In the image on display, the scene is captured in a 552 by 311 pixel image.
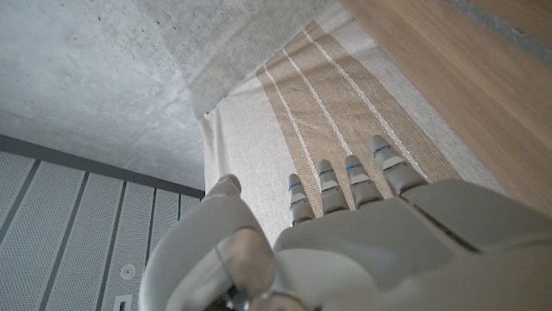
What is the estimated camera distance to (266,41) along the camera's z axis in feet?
2.73

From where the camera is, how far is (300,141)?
2.026 feet

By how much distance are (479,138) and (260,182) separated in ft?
1.74

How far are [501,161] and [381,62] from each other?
1.215 ft

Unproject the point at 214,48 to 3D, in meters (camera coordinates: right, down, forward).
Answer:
(-0.269, -0.458, 0.821)

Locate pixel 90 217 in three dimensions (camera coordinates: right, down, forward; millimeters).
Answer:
(-1043, 269, 1073)

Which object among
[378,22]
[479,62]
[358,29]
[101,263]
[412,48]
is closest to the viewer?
[479,62]

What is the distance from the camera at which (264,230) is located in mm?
592

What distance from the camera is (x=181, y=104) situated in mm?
1010

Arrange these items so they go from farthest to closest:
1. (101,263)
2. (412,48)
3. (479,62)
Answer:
(101,263), (412,48), (479,62)

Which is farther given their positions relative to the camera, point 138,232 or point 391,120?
point 138,232

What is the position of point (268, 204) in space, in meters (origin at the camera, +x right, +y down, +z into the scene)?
(-0.026, 0.116, 0.613)

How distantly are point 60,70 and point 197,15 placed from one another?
61.0cm

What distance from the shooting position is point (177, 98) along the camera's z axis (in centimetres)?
97.4

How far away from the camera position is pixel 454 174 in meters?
0.38

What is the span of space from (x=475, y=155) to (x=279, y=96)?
580 millimetres

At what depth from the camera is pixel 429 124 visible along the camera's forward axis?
429 mm

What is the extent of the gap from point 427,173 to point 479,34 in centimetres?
24.6

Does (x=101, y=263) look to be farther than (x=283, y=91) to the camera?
Yes

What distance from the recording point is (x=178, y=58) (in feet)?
2.73

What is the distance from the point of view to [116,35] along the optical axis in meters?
0.73

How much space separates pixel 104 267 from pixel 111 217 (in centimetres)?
25.8
